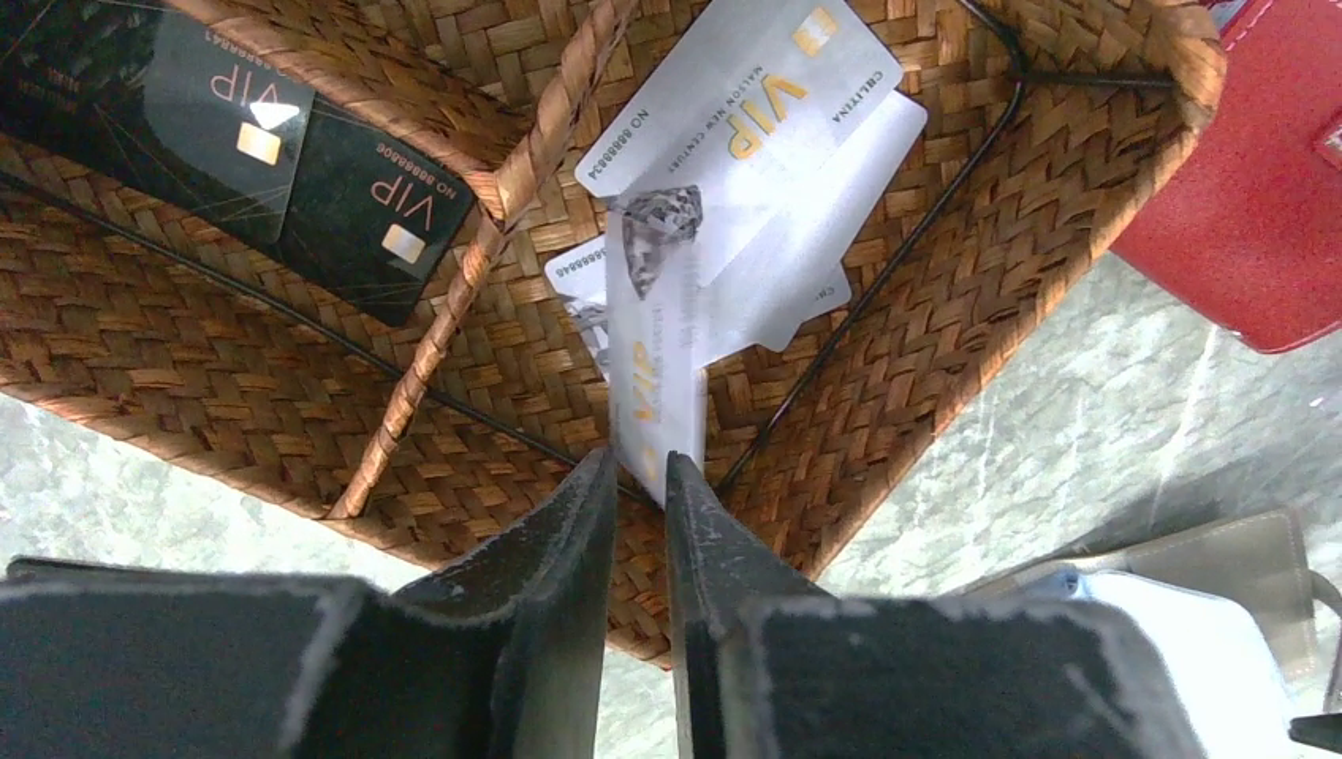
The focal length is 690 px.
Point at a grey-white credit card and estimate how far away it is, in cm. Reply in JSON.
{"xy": [776, 75], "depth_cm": 19.1}
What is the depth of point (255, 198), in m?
0.200
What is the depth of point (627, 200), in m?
0.205
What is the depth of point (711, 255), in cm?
21.3
